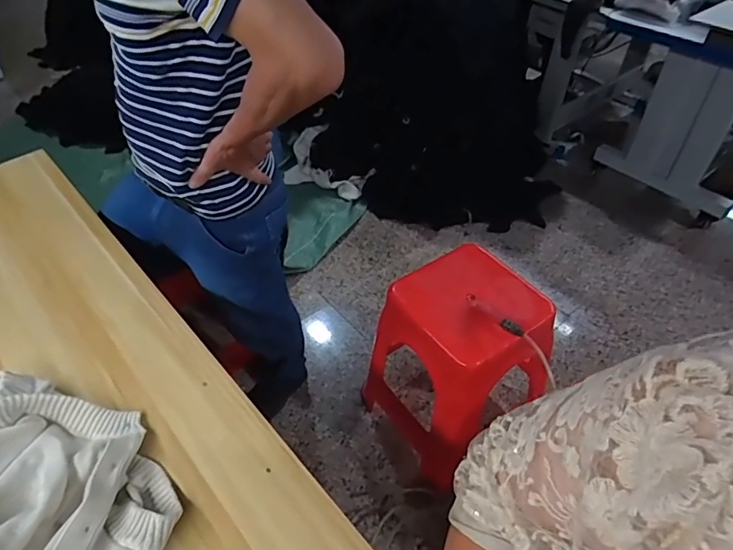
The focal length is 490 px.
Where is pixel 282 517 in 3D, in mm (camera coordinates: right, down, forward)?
(-107, 307, 626)

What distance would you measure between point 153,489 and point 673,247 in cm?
208.0

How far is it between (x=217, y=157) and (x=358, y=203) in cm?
145.2

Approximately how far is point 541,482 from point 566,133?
2539 millimetres

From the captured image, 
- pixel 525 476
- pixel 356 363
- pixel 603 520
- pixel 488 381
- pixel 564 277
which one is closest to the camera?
pixel 603 520

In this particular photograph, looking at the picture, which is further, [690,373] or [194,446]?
[194,446]

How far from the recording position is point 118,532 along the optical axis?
576 millimetres

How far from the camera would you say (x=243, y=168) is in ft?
2.746

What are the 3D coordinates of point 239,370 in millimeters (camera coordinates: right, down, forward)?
(-401, 302, 1556)

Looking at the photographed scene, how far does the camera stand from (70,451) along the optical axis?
65.5 centimetres

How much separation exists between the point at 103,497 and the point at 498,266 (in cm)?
96.6

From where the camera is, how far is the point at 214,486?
656 millimetres

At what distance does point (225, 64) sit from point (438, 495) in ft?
3.571

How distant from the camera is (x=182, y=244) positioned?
101.6 centimetres

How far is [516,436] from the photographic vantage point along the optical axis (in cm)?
34.8

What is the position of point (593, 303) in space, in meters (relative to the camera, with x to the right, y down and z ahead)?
(0.823, 0.102, 1.784)

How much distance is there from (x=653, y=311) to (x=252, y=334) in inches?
55.69

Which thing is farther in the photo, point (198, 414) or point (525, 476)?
point (198, 414)

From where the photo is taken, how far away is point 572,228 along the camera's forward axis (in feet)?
6.924

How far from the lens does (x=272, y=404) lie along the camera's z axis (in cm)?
156.1

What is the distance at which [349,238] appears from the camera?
6.774 feet

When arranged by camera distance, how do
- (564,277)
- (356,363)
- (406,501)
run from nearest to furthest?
(406,501) < (356,363) < (564,277)
